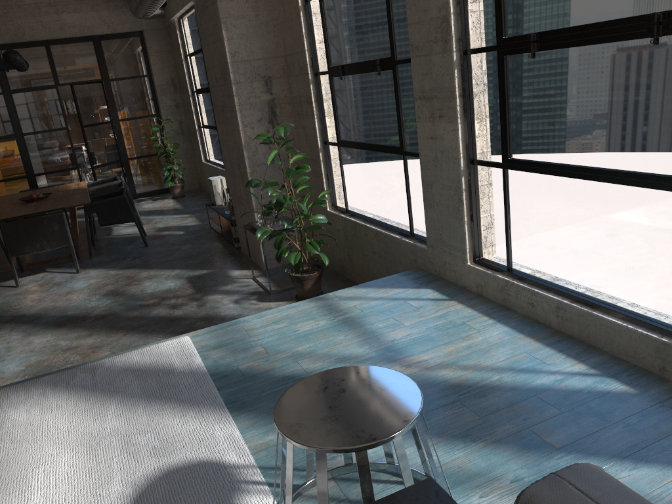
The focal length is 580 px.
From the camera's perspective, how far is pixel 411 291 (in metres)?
3.82

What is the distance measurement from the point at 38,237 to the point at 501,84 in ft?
18.9

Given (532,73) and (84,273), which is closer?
(532,73)

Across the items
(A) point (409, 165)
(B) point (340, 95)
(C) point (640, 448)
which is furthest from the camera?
(B) point (340, 95)

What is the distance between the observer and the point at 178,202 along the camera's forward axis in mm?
10701

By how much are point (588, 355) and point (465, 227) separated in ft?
3.72

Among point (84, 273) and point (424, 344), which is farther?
point (84, 273)

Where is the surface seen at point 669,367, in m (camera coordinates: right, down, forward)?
(1.41, 0.49, 2.46)

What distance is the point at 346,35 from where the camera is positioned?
458cm

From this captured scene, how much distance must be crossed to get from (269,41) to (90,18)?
21.4 ft

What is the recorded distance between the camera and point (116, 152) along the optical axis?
11347 millimetres

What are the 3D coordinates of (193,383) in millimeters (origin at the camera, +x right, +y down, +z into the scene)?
(-730, 673, 2978)

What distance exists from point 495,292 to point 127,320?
132 inches

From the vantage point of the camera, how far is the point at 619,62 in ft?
7.93

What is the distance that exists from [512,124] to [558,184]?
0.43 metres

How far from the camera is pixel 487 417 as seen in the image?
2.38 meters

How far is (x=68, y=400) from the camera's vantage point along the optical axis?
2.97 m

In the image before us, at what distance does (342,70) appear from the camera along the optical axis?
4781 millimetres

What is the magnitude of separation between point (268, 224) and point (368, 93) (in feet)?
5.14

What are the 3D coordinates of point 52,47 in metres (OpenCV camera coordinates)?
(-5.16, -3.71, 10.57)

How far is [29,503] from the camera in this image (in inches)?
87.8

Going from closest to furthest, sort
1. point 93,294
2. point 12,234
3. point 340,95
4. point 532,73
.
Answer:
point 532,73 < point 340,95 < point 93,294 < point 12,234

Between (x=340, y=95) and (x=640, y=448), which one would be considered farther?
(x=340, y=95)
